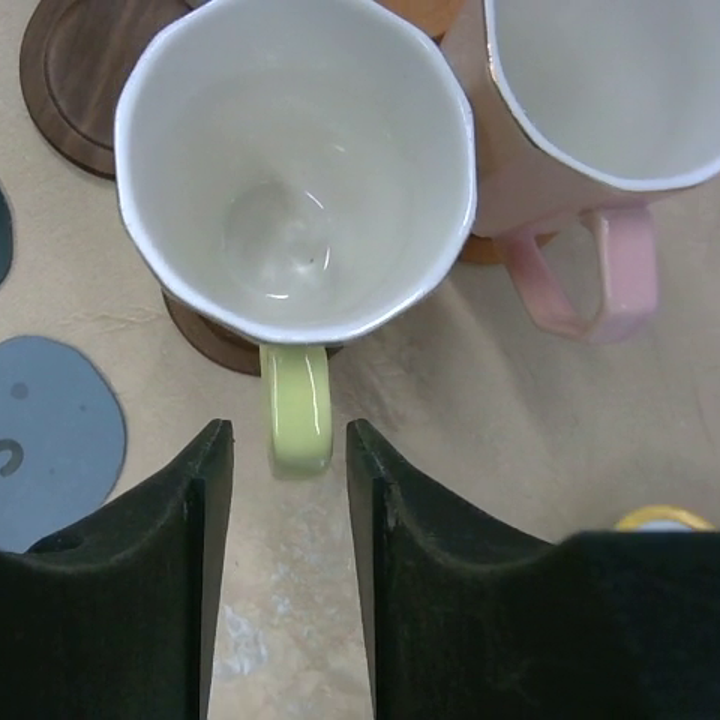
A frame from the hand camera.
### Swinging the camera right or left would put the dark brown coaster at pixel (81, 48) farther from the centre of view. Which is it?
right

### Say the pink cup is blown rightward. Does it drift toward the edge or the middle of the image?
the edge

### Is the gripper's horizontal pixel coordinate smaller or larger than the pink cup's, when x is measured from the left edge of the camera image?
smaller

